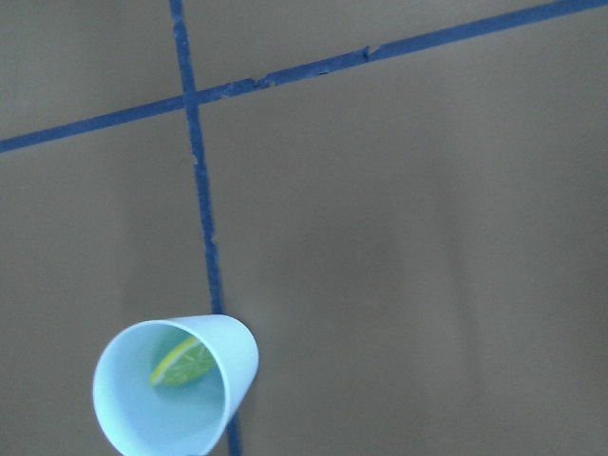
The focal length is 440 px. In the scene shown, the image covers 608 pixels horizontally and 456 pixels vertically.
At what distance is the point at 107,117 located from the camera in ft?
1.086

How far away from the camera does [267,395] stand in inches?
11.86

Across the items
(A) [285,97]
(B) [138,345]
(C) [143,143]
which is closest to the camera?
(B) [138,345]

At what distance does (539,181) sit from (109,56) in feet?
1.034

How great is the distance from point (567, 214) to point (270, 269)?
7.51 inches

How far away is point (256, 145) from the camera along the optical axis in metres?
0.307

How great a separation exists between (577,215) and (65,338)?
36.6cm

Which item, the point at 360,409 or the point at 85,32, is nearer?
the point at 360,409

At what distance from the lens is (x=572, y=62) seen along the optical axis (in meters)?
0.268

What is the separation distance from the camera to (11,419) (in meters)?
0.342

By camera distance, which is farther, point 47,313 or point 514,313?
point 47,313

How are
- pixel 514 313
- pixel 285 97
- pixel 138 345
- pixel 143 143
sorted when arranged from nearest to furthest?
1. pixel 138 345
2. pixel 514 313
3. pixel 285 97
4. pixel 143 143

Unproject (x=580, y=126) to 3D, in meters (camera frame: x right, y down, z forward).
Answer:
(0.167, -0.061, 0.266)

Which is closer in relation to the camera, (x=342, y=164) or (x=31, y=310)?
(x=342, y=164)

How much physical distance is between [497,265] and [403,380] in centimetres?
9.4

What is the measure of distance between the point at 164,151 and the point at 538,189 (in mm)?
253

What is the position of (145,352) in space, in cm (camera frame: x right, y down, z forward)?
(-9.4, 7.5, 26.0)

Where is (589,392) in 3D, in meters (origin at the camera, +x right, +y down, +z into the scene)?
(0.170, 0.100, 0.262)

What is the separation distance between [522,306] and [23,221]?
1.203 ft

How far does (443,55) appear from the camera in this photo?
0.283 m

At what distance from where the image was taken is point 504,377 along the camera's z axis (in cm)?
27.2

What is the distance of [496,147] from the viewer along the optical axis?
10.84 inches

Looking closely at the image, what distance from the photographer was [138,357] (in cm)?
25.6
